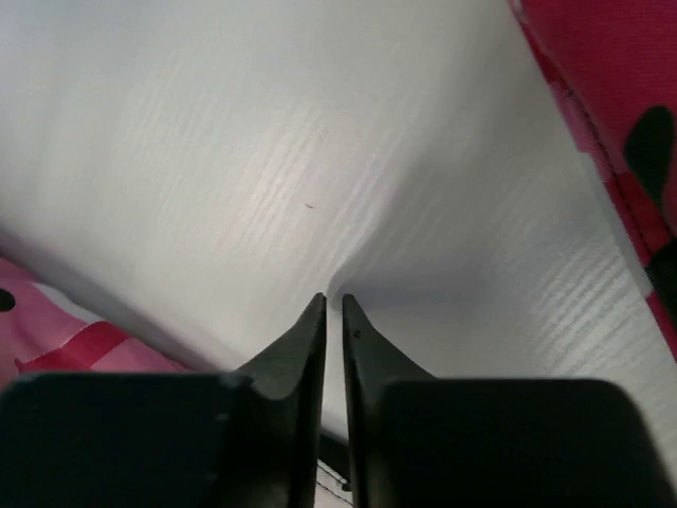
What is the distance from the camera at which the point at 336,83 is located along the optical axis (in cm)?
13.3

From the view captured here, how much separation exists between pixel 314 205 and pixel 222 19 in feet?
0.234

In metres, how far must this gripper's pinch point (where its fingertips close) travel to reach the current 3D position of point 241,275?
0.041

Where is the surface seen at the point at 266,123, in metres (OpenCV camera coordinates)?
(-0.026, -0.046, 0.145)

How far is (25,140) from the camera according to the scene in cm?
19.4

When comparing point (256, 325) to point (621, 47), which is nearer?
point (621, 47)

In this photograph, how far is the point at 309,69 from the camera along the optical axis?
0.135 m

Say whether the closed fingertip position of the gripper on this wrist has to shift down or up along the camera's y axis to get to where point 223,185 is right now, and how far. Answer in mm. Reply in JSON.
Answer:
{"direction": "up", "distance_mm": 44}

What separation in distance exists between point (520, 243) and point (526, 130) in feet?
0.108

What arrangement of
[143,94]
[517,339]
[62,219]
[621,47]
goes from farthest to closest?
[62,219] → [143,94] → [517,339] → [621,47]

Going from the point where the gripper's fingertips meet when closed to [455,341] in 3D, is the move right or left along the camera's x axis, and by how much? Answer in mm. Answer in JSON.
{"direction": "right", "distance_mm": 42}

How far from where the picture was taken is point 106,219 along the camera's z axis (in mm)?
187

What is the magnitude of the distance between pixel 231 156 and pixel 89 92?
0.242 ft

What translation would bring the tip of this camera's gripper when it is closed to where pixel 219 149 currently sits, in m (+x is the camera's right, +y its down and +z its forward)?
(-0.043, -0.057, 0.006)

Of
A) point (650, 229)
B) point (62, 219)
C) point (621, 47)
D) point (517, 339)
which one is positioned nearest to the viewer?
point (621, 47)

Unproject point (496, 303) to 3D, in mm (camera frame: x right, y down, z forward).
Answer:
(50, 16, 132)

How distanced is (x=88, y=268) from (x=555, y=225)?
203 mm

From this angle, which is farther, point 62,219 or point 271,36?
point 62,219

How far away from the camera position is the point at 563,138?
113 mm

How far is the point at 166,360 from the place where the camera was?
0.614 feet

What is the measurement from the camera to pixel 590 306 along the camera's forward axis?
12.2 cm

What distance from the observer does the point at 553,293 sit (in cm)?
12.5

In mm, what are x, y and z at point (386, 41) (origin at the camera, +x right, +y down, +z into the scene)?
(14, -64, 124)

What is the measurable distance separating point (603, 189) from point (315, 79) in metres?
0.092

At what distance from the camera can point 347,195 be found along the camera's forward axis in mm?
141

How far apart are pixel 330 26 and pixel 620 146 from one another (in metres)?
0.090

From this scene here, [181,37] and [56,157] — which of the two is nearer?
[181,37]
